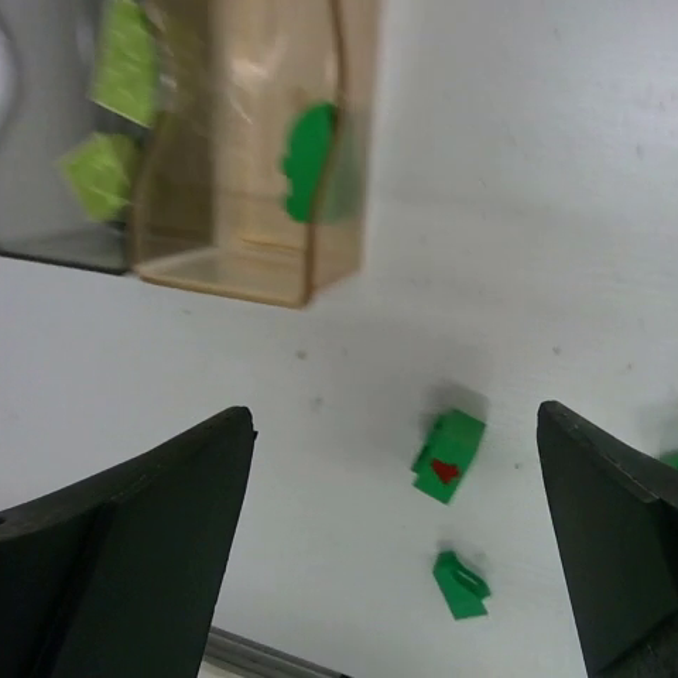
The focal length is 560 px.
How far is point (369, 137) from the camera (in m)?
0.251
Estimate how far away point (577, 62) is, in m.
0.221
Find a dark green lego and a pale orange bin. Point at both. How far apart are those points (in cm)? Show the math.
Dark green lego: at (447, 455), depth ~ 25.2 cm
Pale orange bin: at (246, 62), depth ~ 25.6 cm
Difference across the image ~ 20.3 cm
Depth difference = 25.6 - 25.2 = 0.4 cm
Total distance = sqrt(difference across the image**2 + depth difference**2) = sqrt(20.3**2 + 0.4**2) = 20.3 cm
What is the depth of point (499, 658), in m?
0.315
